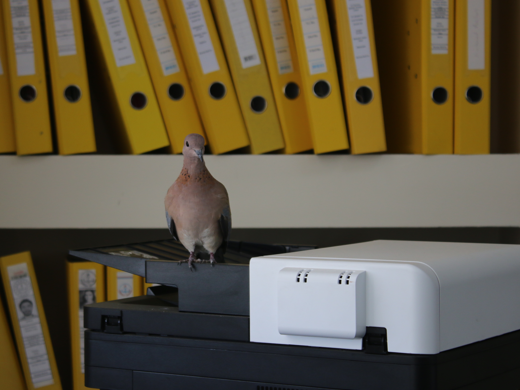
the binder label seen at (30, 325) camera distance: 1317 mm
real distance the dove seen at (198, 204) to the binder label seen at (30, 325): 446 mm
range offset the surface at (443, 45) behind the surface at (93, 318): 341 mm
depth separation the dove seen at (198, 204) to the surface at (292, 92): 301 mm
depth at the surface at (418, 319): 787 mm
the surface at (93, 318) / the surface at (292, 92) distance: 556 mm
